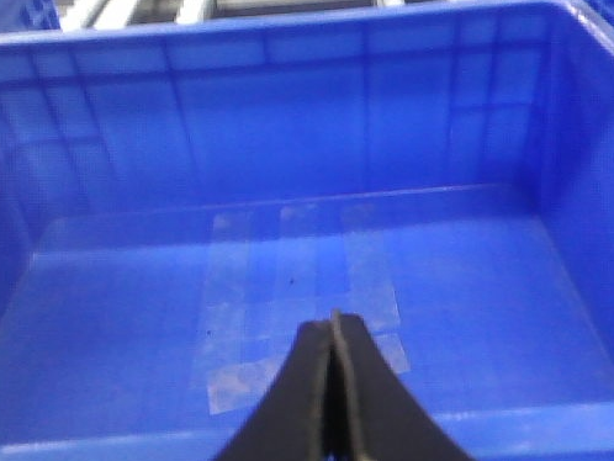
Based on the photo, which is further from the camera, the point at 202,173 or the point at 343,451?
the point at 202,173

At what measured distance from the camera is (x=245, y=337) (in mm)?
419

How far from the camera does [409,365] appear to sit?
0.393 m

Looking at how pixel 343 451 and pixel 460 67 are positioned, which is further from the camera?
pixel 460 67

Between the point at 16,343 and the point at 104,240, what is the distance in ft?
0.338

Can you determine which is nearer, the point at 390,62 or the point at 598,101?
the point at 598,101

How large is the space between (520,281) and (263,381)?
19.1 centimetres

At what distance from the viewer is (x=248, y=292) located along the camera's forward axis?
1.457ft

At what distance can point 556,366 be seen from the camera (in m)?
0.380

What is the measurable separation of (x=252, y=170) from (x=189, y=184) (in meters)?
0.053

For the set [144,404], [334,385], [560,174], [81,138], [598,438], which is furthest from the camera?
[81,138]

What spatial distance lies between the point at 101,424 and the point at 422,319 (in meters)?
0.212

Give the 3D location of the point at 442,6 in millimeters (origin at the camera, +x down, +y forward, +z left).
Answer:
(-153, 408, -92)

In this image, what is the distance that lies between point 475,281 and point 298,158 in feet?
0.539

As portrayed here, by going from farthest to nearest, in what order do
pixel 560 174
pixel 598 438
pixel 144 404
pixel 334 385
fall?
pixel 560 174, pixel 144 404, pixel 598 438, pixel 334 385

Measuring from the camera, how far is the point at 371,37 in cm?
41.5

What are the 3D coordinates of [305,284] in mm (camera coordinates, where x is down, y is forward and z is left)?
(39, 445, 1)

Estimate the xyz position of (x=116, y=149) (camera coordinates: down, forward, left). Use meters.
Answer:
(-0.063, 0.471, 0.147)

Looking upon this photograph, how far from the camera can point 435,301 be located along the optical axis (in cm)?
42.3

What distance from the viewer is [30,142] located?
465 mm

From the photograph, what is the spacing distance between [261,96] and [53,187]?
0.189m

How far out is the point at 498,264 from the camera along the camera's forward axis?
1.450ft

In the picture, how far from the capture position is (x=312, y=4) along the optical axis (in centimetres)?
103.3
